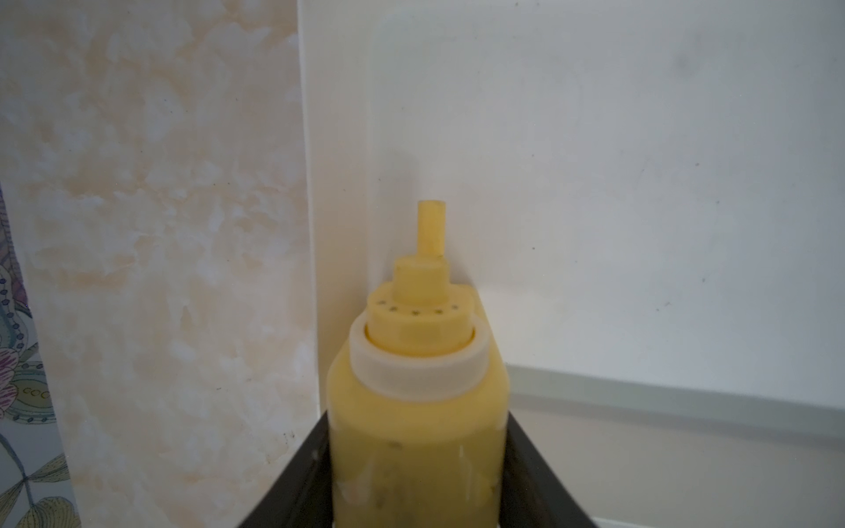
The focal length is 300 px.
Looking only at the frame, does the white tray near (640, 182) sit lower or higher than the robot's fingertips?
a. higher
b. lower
a

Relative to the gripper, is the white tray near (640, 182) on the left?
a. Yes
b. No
b

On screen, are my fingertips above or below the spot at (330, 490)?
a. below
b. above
b

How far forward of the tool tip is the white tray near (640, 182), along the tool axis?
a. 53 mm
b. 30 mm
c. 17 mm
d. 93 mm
a

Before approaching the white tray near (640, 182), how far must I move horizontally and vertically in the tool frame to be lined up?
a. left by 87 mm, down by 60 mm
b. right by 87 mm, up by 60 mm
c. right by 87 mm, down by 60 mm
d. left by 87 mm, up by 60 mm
b

